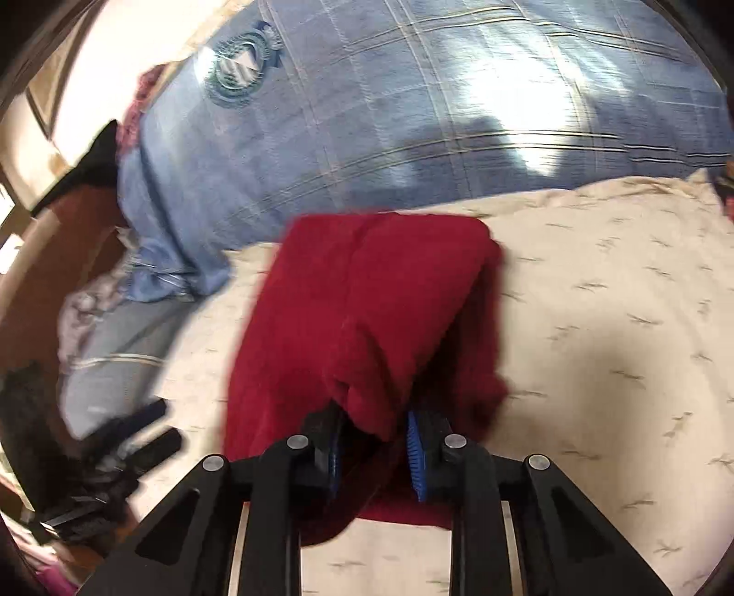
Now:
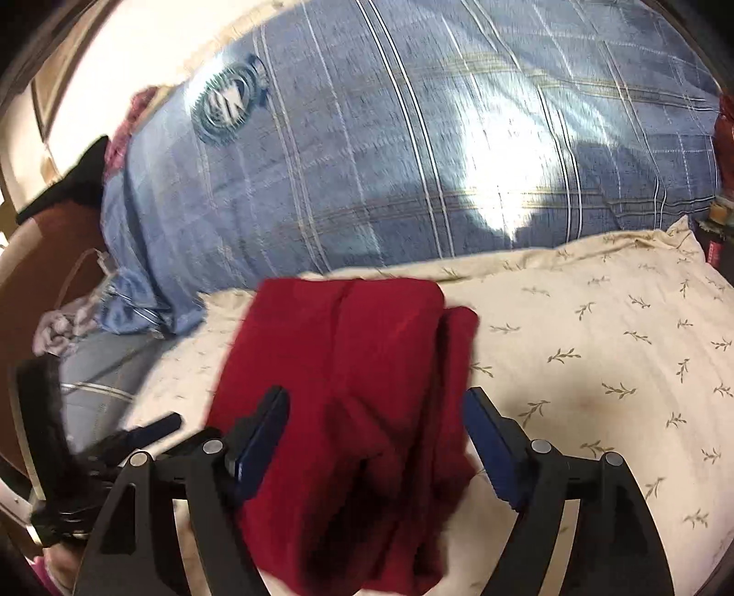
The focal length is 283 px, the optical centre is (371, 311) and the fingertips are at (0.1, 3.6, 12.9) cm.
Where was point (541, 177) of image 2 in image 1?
[557, 120]
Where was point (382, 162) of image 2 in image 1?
[400, 108]
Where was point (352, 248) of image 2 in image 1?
[377, 191]
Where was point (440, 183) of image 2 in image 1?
[458, 126]
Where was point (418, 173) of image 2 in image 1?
[435, 117]
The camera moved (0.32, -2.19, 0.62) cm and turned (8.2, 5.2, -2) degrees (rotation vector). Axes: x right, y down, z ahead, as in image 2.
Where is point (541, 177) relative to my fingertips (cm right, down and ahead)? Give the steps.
In image 1: (557, 120)
Lens distortion: too large to triangulate
Depth by eye ~ 23.1 cm
Right of the camera ~ 17.8 cm
Down from the camera ~ -14.0 cm
Offset = (right, down, depth) - fingertips = (17.8, -14.0, 23.1) - (0.1, 3.6, 12.9) = (17.7, -17.6, 10.2) cm
If I closed now, would that point be between the fingertips? no
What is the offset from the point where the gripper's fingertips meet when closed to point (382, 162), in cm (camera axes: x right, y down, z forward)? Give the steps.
In image 1: (400, 108)
Lens distortion: too large to triangulate
Depth by eye ~ 28.0 cm
Right of the camera ~ 1.3 cm
Down from the camera ~ -16.4 cm
Offset = (right, down, depth) - fingertips = (1.3, -16.4, 28.0) - (0.1, 3.6, 12.9) = (1.2, -20.0, 15.1) cm
If I closed now, would that point be between the fingertips? no
